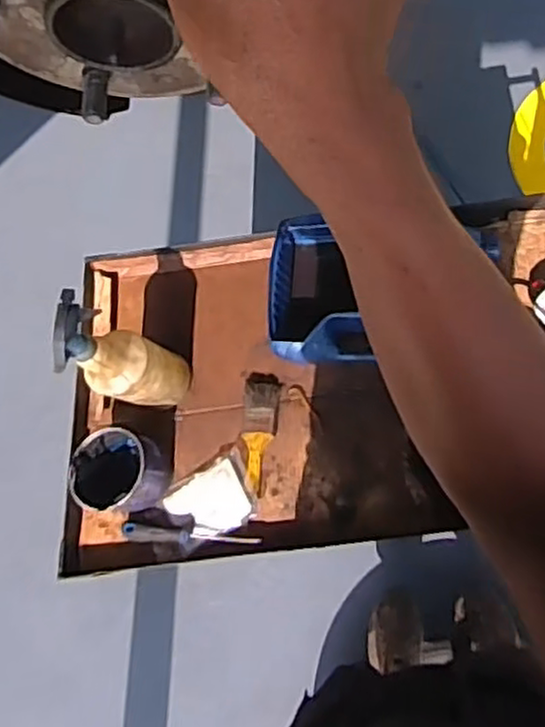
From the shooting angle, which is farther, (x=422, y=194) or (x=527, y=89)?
(x=527, y=89)

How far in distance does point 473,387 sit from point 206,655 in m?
1.636

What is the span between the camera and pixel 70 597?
1.984m

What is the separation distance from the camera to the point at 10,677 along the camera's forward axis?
1963mm

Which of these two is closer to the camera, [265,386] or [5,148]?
[265,386]

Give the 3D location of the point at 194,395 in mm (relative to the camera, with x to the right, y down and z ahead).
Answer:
(-108, 37, 1079)

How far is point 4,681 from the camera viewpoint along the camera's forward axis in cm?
196.5

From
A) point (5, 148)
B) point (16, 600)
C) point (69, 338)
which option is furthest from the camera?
point (5, 148)

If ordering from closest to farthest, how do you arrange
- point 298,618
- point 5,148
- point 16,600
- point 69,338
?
1. point 69,338
2. point 298,618
3. point 16,600
4. point 5,148

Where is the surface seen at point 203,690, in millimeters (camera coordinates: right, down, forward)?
(-134, 715, 1797)

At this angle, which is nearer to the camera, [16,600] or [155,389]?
[155,389]

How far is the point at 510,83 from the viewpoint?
5.997ft

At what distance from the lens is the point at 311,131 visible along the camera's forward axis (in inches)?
9.14

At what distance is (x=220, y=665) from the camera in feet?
5.901

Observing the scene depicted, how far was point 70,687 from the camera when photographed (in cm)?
195.9

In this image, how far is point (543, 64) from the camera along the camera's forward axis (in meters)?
1.820

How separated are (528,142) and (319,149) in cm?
180.0

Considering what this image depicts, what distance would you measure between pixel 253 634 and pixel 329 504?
917 mm

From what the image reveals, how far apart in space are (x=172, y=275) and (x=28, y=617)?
121.5 centimetres

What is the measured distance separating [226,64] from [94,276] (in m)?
0.926

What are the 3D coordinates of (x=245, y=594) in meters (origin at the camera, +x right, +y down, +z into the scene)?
(-0.047, 0.523, 1.809)

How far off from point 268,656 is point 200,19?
5.731 ft

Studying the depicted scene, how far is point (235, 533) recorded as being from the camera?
100.4 cm
